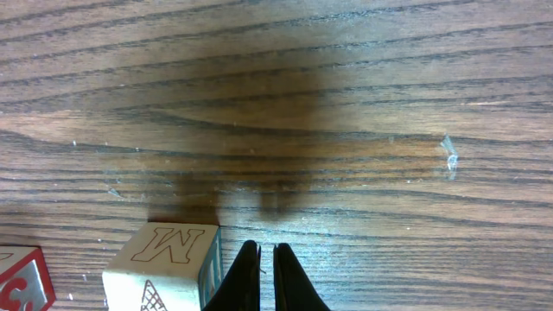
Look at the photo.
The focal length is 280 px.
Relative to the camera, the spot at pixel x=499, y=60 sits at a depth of 0.089 meters.
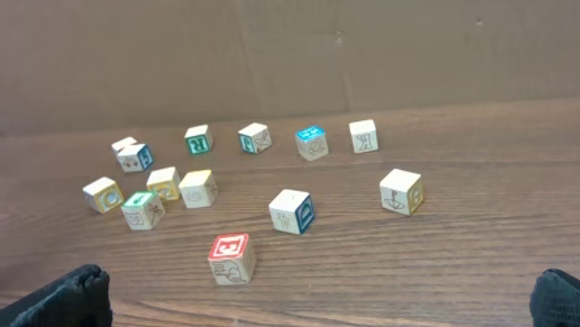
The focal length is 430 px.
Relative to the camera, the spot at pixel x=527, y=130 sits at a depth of 0.477 meters.
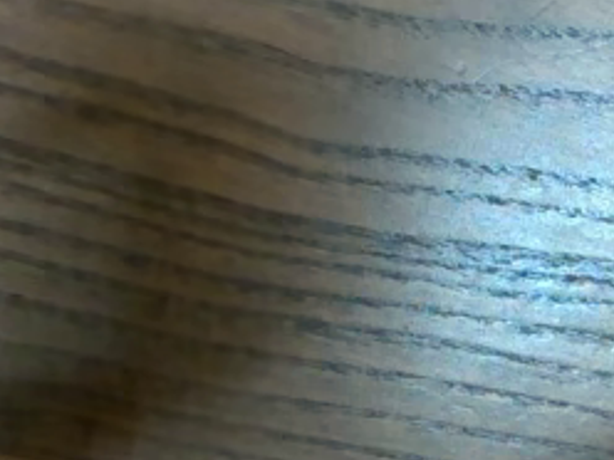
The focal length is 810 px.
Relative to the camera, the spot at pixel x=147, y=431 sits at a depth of 0.113 meters.
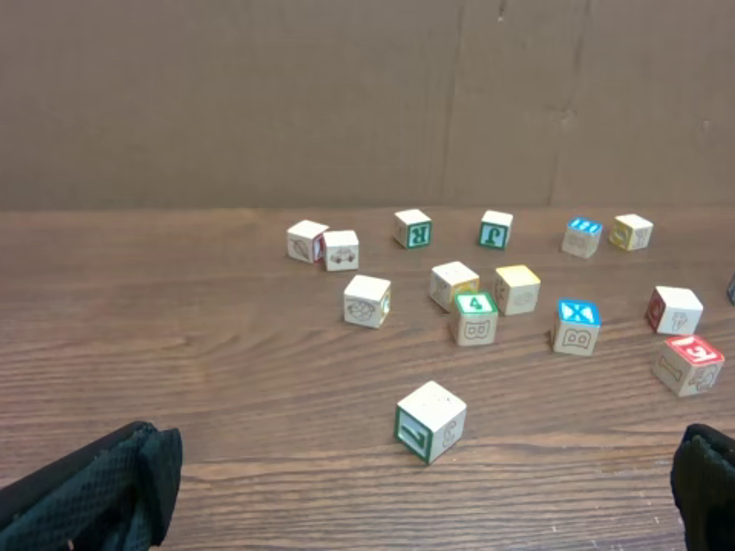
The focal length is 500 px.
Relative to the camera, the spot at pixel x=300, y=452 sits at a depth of 0.298 meters.
